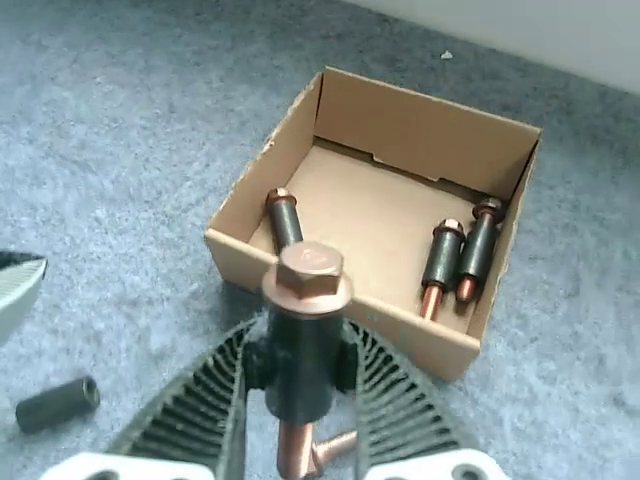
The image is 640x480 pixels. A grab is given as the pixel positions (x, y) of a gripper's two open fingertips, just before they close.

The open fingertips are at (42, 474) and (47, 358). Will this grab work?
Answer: Yes

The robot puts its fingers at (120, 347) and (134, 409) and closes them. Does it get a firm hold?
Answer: No

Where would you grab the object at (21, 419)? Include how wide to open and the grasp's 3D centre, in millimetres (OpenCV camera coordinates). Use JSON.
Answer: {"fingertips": [[57, 373], [66, 444]], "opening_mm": 39, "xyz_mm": [-141, 87, 236]}

